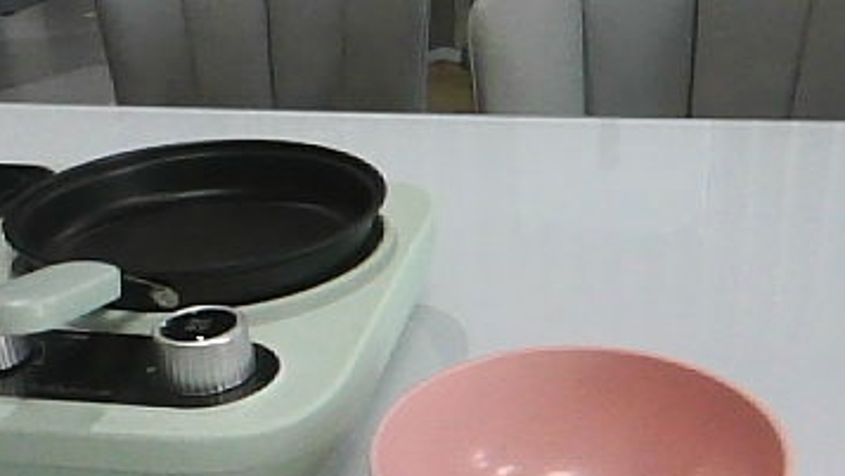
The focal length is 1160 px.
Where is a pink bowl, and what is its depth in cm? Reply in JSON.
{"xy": [502, 441], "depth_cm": 41.9}
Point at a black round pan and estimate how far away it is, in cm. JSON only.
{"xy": [218, 221], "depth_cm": 55.7}
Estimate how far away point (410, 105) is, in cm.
172.8
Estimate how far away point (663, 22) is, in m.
1.306
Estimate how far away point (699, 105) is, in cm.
132.0
